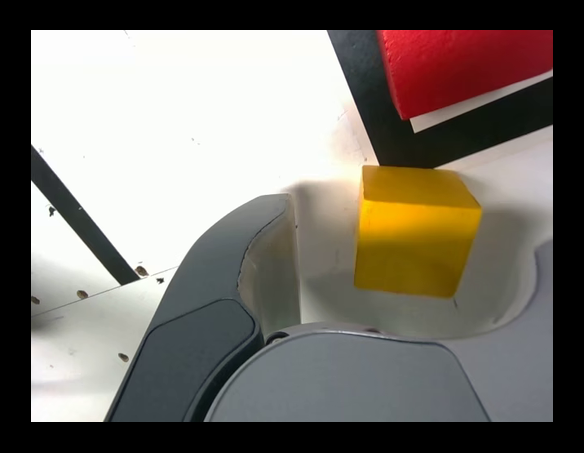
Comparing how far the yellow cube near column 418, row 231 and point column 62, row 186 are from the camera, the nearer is the yellow cube near column 418, row 231.
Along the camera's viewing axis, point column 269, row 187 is 162 millimetres out.
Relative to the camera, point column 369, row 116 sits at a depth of 136 millimetres.
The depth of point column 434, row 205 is 107 millimetres.
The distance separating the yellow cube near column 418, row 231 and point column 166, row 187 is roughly 131 millimetres.
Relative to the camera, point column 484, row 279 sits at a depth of 162 millimetres.
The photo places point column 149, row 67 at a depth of 145 millimetres.
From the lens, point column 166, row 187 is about 174 millimetres away.
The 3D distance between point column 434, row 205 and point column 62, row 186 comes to 203 millimetres.
